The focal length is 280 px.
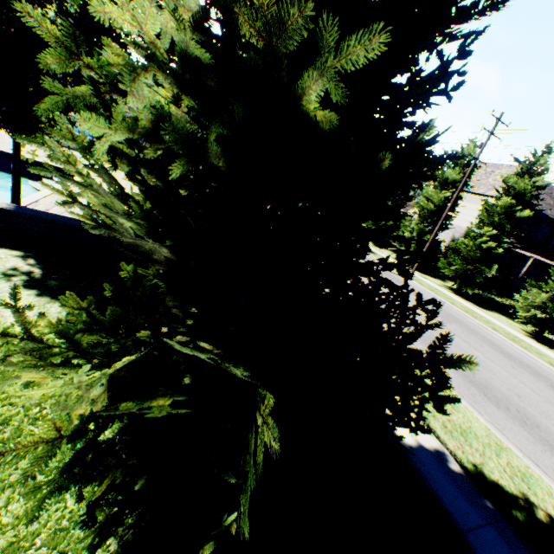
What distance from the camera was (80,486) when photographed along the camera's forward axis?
7.80ft

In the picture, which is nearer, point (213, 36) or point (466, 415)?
point (213, 36)

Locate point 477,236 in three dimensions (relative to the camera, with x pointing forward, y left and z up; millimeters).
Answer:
(19703, -14254, 2863)

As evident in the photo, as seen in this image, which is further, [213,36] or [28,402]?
[213,36]

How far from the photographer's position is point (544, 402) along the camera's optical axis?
8.78 m

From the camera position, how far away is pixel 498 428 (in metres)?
6.56

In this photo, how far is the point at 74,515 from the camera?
2.60 metres

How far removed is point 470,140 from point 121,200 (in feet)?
90.6

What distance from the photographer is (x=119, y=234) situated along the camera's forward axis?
2191 millimetres

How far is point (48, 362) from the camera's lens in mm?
2221

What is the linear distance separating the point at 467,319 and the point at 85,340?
17609 mm

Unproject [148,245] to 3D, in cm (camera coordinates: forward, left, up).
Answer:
(231, 107, 26)

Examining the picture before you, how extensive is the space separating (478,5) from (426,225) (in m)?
26.4

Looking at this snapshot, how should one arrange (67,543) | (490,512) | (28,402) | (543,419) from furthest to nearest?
1. (543,419)
2. (490,512)
3. (67,543)
4. (28,402)

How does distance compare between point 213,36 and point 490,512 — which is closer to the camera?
point 213,36

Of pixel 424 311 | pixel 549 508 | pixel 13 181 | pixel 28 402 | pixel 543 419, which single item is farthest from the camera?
pixel 543 419

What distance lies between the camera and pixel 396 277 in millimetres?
18969

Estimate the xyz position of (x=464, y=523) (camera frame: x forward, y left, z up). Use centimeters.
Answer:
(392, -265, -349)

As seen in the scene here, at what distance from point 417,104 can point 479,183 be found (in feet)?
115

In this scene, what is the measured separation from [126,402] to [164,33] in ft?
8.84

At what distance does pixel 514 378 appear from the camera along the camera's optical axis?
31.9 ft

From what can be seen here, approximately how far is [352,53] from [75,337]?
2.85m

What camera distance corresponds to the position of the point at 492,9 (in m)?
1.46
